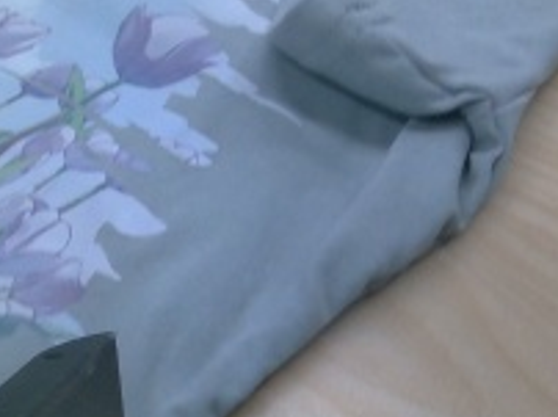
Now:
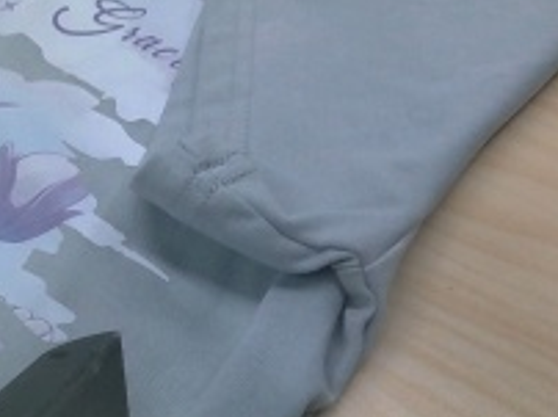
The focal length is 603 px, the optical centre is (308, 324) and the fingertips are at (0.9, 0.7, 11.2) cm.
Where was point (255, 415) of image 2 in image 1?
[401, 222]
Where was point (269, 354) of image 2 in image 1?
[407, 179]
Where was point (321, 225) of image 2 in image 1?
[458, 69]
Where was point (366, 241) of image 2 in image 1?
[497, 87]
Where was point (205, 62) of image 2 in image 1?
out of view
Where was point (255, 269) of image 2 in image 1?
[382, 121]
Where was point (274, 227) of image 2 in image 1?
[416, 66]
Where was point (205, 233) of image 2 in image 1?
[341, 80]
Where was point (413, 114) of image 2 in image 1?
[522, 4]
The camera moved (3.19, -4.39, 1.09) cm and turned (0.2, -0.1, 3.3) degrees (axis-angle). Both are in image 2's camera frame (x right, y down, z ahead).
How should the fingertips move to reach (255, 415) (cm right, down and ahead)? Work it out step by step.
In image 1: (401, 222)
Lens distortion: small
Corrected for the turn = (401, 222) rotated by (-0.2, 0.1, -3.3) degrees = (396, 219)
Disparity in y = 219 - 415 = -196 px
Pixels from centre = 219 - 324 = -105 px
Depth = (focal length * move down - pixels from centre * move ahead) / disparity = (603 * (-4.39) - (-105) * 1.09) / (-196) = (-2647.17 - (-114.45)) / (-196) = -2532.72 / (-196) = 12.9 cm
Right of the camera = (x - centre x) * depth / focal length = (255 - 308) * 12.9 / 603 = -1.1 cm
Down from the camera = (y - centre y) * depth / focal length = (415 - 324) * 12.9 / 603 = 1.9 cm
Offset = (right, down, depth) - fingertips = (-1.1, 1.9, 12.9) - (0.9, 0.7, 11.2) = (-2.0, 1.2, 1.7) cm
Between the fingers? no
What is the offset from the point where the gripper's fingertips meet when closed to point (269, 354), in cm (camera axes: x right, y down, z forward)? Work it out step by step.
In image 1: (407, 179)
Lens distortion: small
Corrected for the turn = (407, 179) rotated by (-0.2, 0.1, -3.3) degrees = (400, 176)
Disparity in y = 176 - 354 = -178 px
Pixels from centre = 176 - 324 = -148 px
Depth = (focal length * move down - pixels from centre * move ahead) / disparity = (603 * (-4.39) - (-148) * 1.09) / (-178) = (-2647.17 - (-161.32)) / (-178) = -2485.85 / (-178) = 14.0 cm
Right of the camera = (x - centre x) * depth / focal length = (269 - 308) * 14.0 / 603 = -0.9 cm
Down from the camera = (y - centre y) * depth / focal length = (354 - 324) * 14.0 / 603 = 0.7 cm
Offset = (right, down, depth) - fingertips = (-0.9, 0.7, 14.0) - (0.9, 0.7, 11.2) = (-1.8, 0.0, 2.8) cm
Between the fingers? no
